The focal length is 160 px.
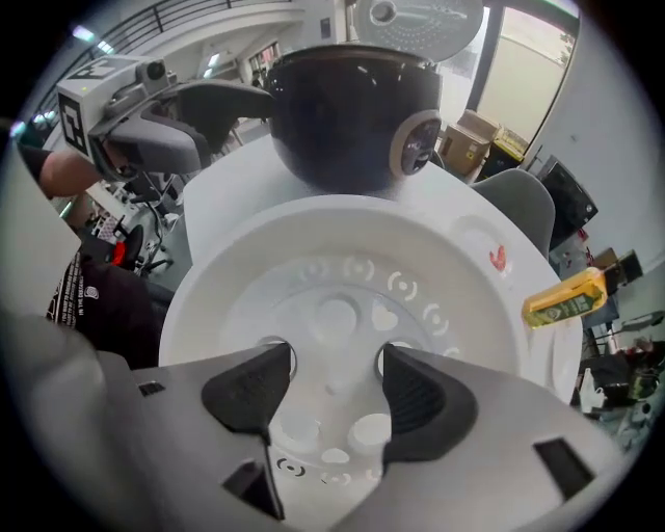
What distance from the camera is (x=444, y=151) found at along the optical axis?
1.622m

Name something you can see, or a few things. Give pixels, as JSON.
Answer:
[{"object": "white tray", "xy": [344, 245]}]

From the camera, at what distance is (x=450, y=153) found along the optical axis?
1570 mm
